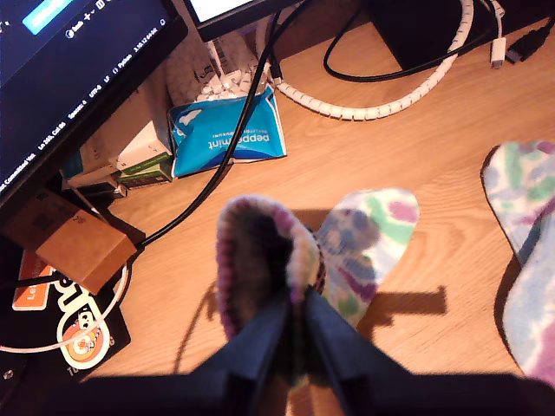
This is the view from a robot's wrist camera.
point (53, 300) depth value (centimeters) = 36.2
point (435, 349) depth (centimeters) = 31.2
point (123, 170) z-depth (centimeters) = 37.4
